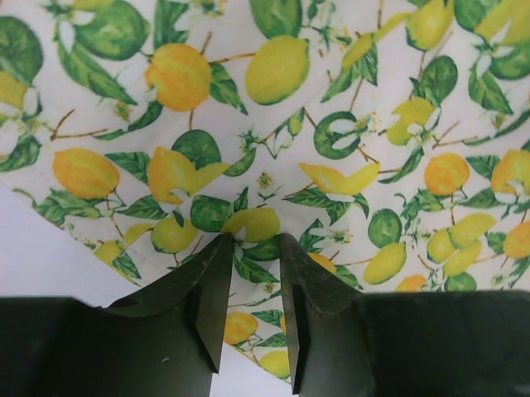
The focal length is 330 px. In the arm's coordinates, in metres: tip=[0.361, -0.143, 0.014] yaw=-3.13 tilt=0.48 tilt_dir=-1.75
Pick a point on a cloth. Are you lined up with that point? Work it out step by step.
Cloth: at (354, 127)
Spot straight below the gripper: (254, 238)
Gap right in the picture ≈ 0.041 m
Gap up in the picture ≈ 0.051 m
Picture right, in the arm's axes = (cos(yaw), sin(yaw)) = (cos(-3.13), sin(-3.13)) = (-1.000, -0.012)
Picture up, in the arm's axes = (-sin(yaw), cos(yaw)) = (0.012, -1.000)
Move = gap right × picture right + gap up × picture up = 0.041 × (-1.000, -0.012) + 0.051 × (0.012, -1.000) = (-0.040, -0.051) m
Target = tip + move = (0.361, -0.143) + (-0.040, -0.051) = (0.321, -0.194) m
Length of the move = √((-0.040)² + (-0.051)²) = 0.065 m
Lined up (within 0.02 m)? 0.065 ≥ 0.02, so no
